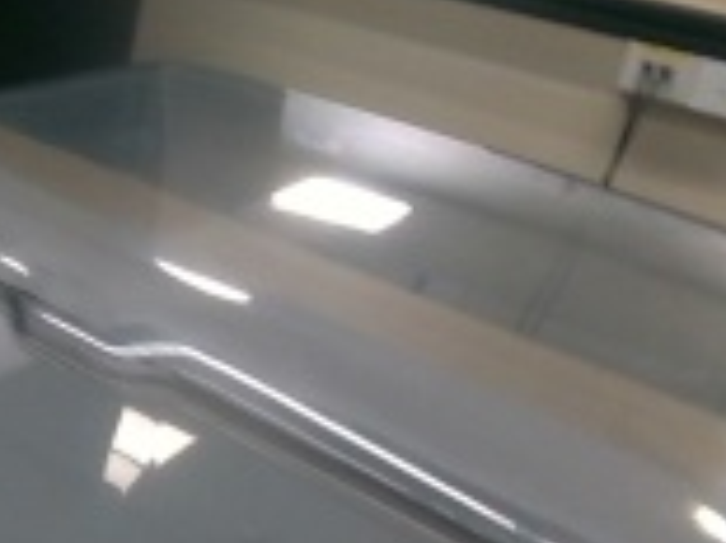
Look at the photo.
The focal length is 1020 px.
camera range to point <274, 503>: 17 centimeters.
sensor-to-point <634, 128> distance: 143 centimeters.
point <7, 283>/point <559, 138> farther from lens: Point <559, 138>.
